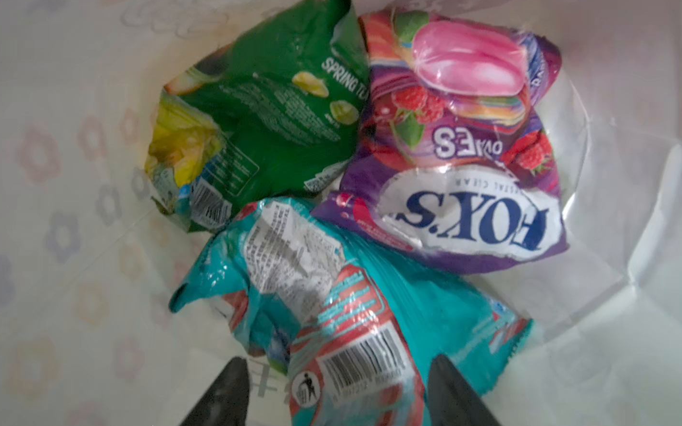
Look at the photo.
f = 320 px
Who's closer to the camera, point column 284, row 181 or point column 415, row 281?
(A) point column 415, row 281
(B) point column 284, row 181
(A) point column 415, row 281
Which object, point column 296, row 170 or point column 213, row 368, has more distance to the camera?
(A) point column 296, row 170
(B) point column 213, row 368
(B) point column 213, row 368
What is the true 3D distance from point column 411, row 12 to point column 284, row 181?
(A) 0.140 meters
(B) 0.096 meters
(B) 0.096 meters
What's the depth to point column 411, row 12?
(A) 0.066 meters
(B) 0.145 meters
(B) 0.145 meters
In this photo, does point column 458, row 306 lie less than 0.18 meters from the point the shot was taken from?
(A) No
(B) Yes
(B) Yes
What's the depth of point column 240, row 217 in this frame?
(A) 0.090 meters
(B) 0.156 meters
(B) 0.156 meters
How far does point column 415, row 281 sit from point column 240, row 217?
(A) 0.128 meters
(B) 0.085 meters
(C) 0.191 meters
(B) 0.085 meters
